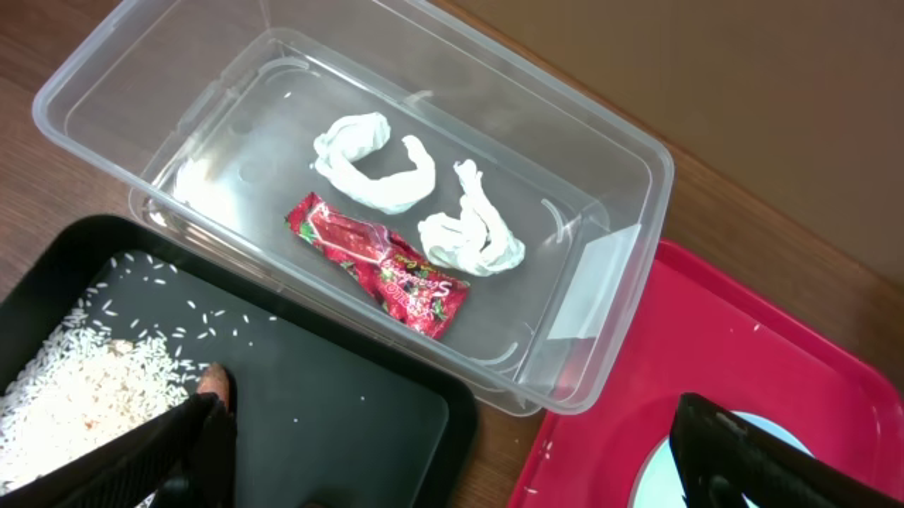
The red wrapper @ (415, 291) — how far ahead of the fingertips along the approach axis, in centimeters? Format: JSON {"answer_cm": 20.7}
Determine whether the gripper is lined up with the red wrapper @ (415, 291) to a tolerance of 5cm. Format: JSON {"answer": false}
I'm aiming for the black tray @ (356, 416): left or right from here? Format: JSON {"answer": "left"}
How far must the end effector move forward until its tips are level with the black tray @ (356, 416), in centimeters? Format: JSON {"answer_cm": 15.7}
